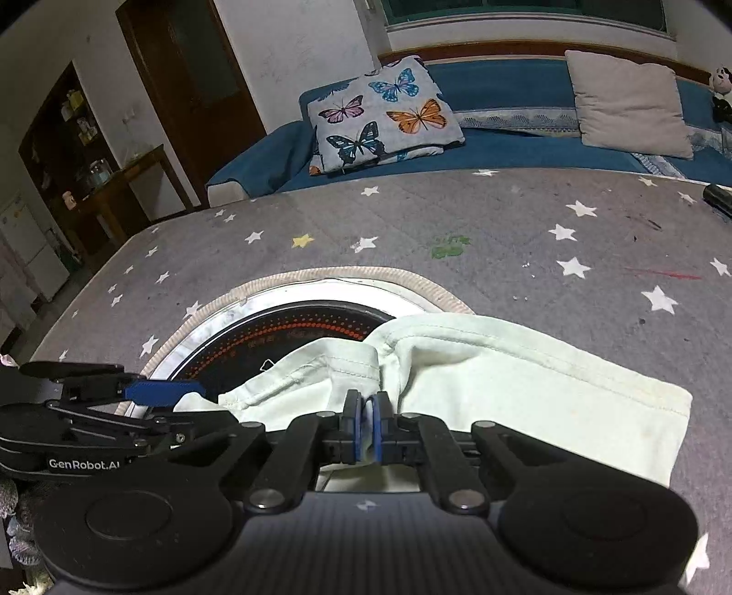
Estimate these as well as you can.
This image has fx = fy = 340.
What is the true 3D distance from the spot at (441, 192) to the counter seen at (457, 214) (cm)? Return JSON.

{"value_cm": 5.4}

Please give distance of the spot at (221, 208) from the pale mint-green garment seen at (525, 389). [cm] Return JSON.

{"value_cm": 51.6}

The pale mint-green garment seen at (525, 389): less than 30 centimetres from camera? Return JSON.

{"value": true}

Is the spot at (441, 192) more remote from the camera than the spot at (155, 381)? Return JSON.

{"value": true}

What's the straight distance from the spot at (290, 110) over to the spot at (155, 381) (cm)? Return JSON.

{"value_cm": 198.4}

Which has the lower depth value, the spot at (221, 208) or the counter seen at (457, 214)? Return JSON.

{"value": "counter seen at (457, 214)"}

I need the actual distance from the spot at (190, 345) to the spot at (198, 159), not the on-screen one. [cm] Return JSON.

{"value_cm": 247.5}

